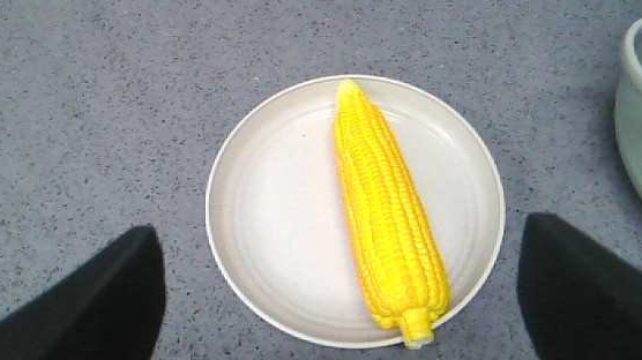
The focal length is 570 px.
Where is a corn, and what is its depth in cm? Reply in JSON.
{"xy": [401, 270], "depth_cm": 31.8}
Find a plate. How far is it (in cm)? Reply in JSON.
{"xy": [277, 235], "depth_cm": 37.9}
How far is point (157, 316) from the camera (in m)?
0.117
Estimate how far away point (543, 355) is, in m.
0.112
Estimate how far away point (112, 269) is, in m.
0.097
